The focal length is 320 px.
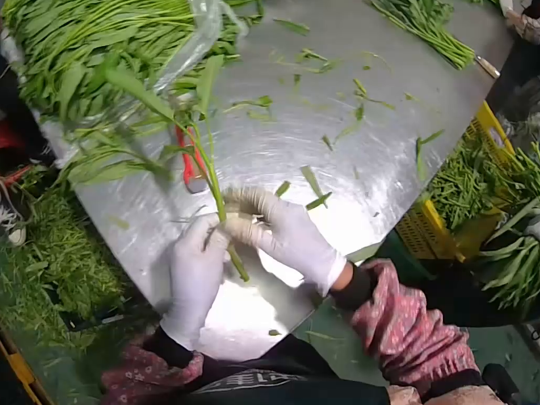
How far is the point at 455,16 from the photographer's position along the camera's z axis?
126.8 centimetres

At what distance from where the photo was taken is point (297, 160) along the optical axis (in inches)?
24.03

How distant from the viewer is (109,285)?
1.025m

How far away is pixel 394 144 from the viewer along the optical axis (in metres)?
0.656

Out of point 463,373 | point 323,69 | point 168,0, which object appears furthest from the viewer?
point 323,69

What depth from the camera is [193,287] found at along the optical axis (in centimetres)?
31.6

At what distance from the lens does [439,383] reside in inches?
10.94

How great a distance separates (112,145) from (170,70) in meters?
0.180

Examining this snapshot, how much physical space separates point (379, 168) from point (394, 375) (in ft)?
1.363

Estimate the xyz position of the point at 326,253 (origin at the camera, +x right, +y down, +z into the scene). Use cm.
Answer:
(6.0, 5.5, 33.3)

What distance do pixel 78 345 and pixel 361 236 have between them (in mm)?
1137

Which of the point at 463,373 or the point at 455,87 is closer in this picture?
the point at 463,373

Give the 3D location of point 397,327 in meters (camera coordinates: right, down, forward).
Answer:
(0.149, 0.149, 0.337)

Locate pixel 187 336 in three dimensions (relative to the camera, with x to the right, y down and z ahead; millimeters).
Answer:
(-82, 142, 309)

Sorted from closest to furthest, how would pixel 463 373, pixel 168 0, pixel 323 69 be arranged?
1. pixel 463 373
2. pixel 168 0
3. pixel 323 69

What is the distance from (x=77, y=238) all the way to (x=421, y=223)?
3.867ft

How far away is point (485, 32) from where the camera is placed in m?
1.169

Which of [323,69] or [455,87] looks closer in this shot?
[323,69]

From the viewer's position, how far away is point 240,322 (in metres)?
0.515

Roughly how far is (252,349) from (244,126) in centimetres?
41.0

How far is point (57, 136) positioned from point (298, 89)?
50.5cm

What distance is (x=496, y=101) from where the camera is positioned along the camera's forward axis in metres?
1.333
